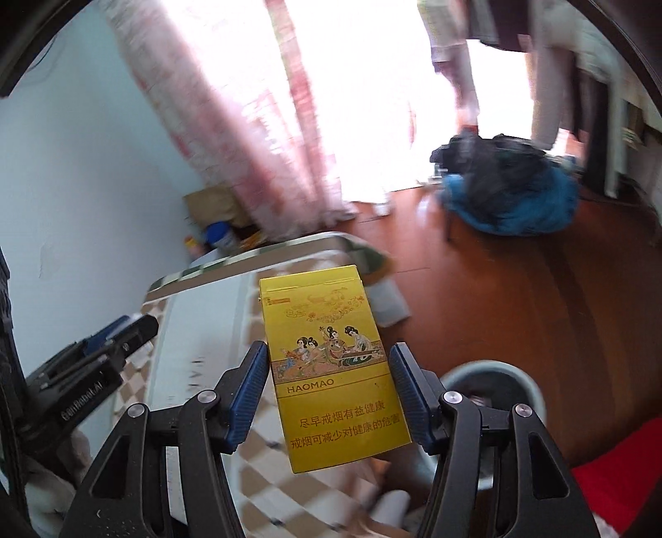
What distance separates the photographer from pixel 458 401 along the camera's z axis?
0.069 metres

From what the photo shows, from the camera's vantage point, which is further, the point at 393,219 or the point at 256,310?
the point at 393,219

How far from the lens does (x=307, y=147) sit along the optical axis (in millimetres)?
828

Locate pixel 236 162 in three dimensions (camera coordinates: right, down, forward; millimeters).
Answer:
(-340, -429, 821)

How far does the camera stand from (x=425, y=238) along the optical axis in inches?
37.51

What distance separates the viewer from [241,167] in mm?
841

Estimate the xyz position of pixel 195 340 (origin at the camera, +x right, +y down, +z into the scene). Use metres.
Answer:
(-0.259, 0.117, 0.435)

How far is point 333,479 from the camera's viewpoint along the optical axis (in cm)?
24.2

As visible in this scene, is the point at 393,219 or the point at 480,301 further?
the point at 393,219

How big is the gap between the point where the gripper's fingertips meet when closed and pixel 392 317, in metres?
0.669

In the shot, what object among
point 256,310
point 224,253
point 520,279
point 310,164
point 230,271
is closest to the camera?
point 256,310

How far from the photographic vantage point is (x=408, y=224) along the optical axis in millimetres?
1018

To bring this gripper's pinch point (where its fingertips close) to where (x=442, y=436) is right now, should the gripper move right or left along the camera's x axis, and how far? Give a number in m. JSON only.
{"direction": "right", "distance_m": 0.032}

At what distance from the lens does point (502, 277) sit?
29.55 inches

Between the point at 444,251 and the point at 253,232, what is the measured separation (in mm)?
907

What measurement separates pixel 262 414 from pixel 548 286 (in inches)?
37.44

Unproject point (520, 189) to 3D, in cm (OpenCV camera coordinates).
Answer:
(64.9, -30.9, 64.7)

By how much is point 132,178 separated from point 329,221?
93.7 centimetres

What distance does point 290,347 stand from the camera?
11.6 cm

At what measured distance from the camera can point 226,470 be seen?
0.275 meters

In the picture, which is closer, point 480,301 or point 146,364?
point 146,364

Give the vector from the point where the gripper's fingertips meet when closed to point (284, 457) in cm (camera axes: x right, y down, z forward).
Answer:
(-6.0, 19.6, 14.4)

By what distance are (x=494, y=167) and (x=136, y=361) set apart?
3.879ft

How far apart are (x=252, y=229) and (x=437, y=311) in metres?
0.961

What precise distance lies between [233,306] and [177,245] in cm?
86.5

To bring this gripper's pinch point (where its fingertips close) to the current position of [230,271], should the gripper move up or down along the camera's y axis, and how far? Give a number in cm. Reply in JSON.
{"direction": "up", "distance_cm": 5.5}

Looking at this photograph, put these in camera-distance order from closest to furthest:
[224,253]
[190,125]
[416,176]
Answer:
[190,125] < [416,176] < [224,253]
